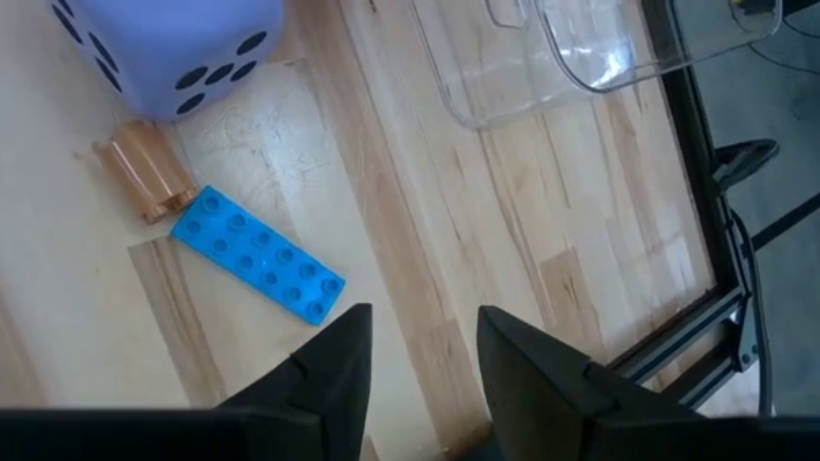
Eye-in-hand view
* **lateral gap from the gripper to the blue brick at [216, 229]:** left by 4 inches
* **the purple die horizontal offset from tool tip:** left by 4 inches
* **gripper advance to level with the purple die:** 4 inches
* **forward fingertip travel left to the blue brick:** 5 inches
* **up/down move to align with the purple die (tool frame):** up by 3 inches
